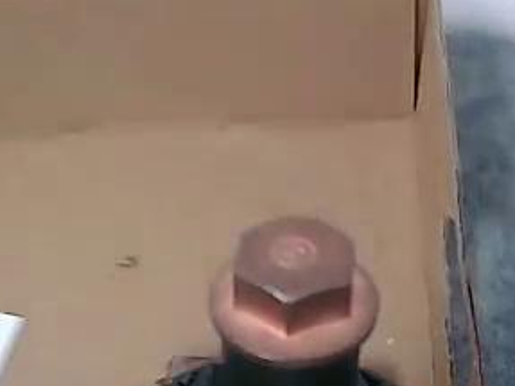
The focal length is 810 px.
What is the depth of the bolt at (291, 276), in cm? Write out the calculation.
Physical size ≈ 1.5 cm
Edge pixels: (234, 276), (352, 276)
Size in pixels = 352 − 234 = 118 px
Depth = focal length × physical size ÷ size in pixels = 810 × 1.5 ÷ 118 = 10.3 cm
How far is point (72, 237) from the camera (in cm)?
27.2
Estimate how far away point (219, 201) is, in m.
0.28
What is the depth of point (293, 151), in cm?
28.5
